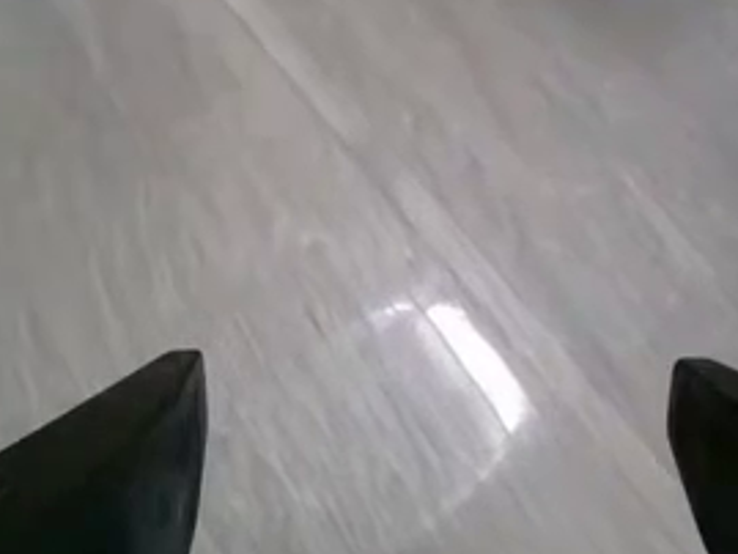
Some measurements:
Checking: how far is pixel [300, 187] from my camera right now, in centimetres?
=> about 29.7 cm
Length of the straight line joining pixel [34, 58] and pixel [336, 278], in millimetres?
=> about 141 mm
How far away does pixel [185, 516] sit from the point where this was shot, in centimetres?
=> about 9.8 cm
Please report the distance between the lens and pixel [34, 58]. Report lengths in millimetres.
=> about 317 mm
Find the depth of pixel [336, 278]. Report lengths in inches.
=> about 11.2 in
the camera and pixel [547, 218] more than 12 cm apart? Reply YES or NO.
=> YES
